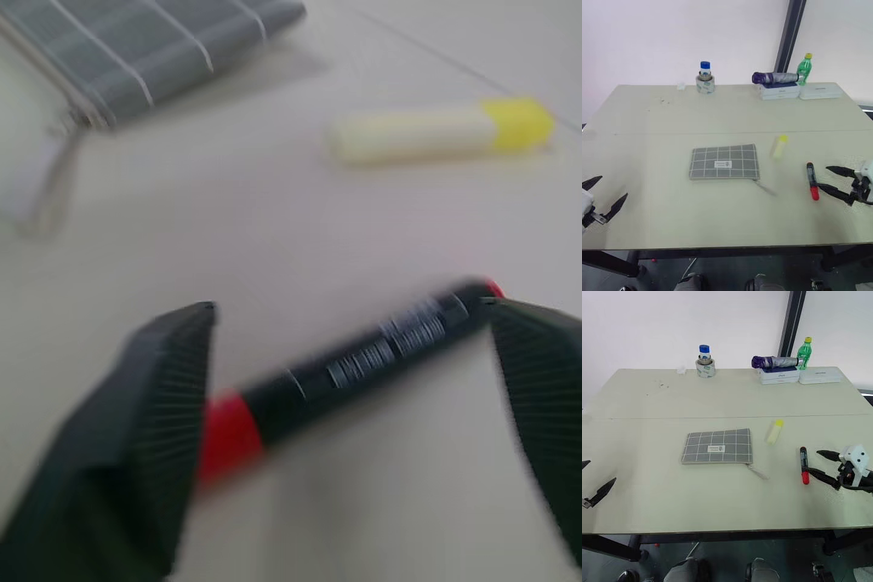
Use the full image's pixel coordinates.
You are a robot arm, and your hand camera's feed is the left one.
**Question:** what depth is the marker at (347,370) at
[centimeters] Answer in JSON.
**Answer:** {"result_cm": 13.3}

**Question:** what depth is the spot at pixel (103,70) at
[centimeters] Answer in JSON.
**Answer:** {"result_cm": 20.6}

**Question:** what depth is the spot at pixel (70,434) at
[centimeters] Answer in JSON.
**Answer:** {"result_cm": 6.3}

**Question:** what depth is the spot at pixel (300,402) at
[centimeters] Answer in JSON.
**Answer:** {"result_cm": 12.6}

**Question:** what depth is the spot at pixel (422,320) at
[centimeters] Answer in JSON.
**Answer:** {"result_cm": 14.5}

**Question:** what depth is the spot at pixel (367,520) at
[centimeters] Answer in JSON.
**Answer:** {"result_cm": 12.0}

